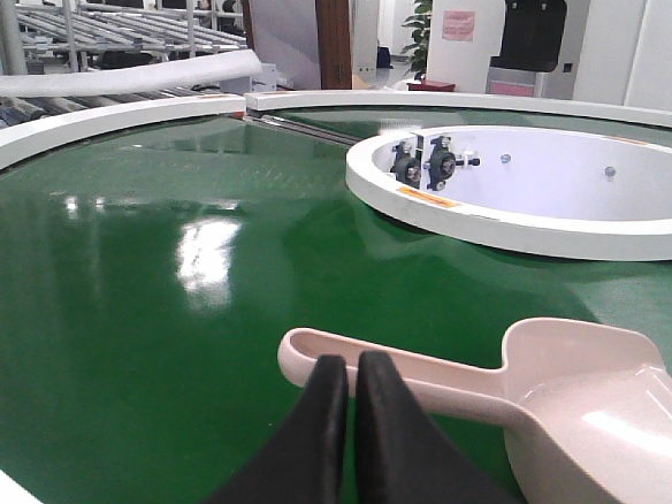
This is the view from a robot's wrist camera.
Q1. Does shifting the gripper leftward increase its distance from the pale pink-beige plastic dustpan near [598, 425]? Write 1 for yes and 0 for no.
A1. 1

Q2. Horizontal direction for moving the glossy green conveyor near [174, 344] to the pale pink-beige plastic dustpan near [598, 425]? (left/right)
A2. Right.

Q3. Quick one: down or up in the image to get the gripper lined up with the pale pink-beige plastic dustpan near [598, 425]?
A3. Down.

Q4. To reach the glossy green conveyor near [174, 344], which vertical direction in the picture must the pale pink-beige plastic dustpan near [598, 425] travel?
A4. Up.

